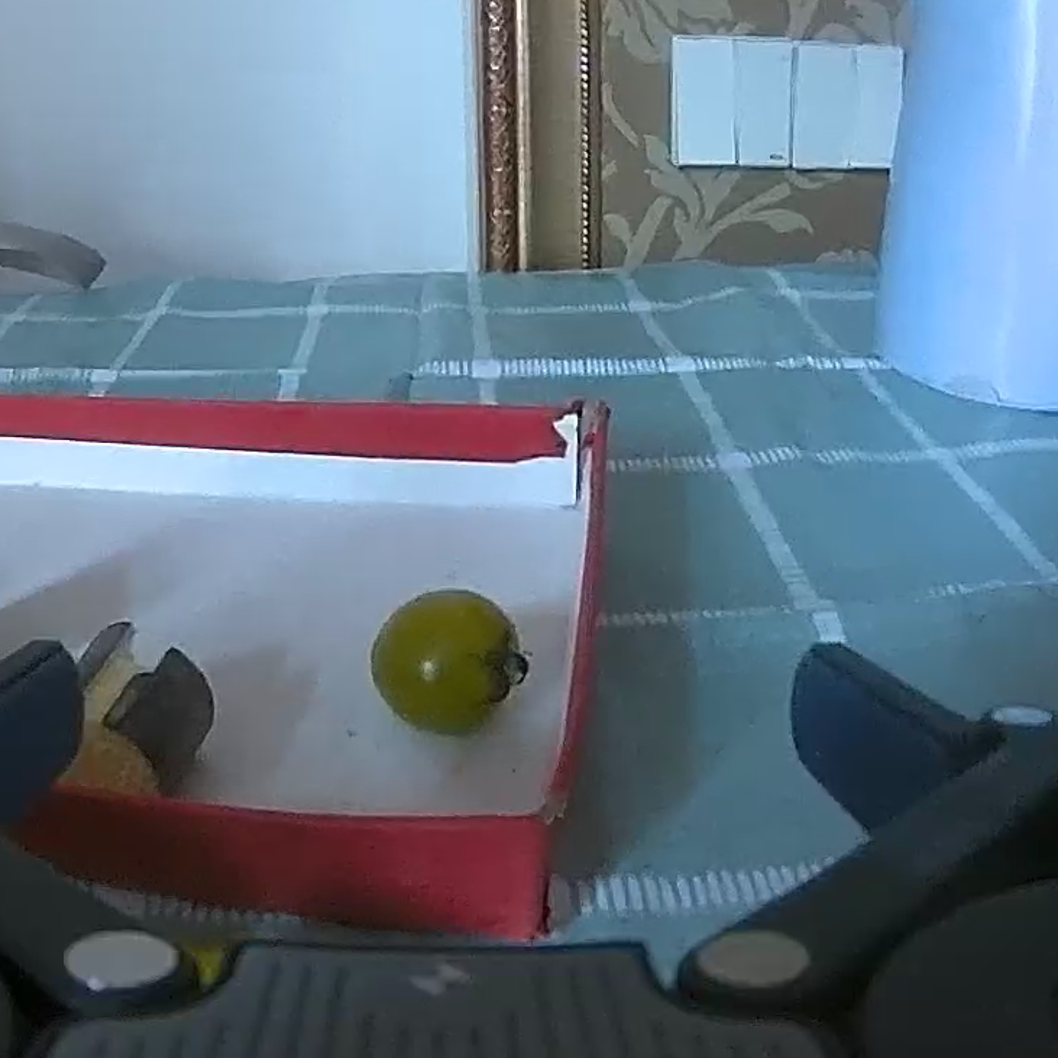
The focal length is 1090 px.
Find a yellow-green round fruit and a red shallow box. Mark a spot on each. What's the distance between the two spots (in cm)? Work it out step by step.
Yellow-green round fruit: at (449, 662), depth ≈ 24.2 cm
Red shallow box: at (255, 539), depth ≈ 34.6 cm
Gap in the image plane ≈ 6.3 cm
Depth gap = 34.6 − 24.2 = 10.4 cm
Straight-line distance = √(gap in the image plane² + depth gap²) = √(6.3² + 10.4²) = 12.2 cm
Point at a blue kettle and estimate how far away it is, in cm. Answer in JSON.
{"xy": [1035, 251], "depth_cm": 42.9}
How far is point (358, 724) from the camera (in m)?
0.257
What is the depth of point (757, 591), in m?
0.316
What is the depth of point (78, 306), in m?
0.613
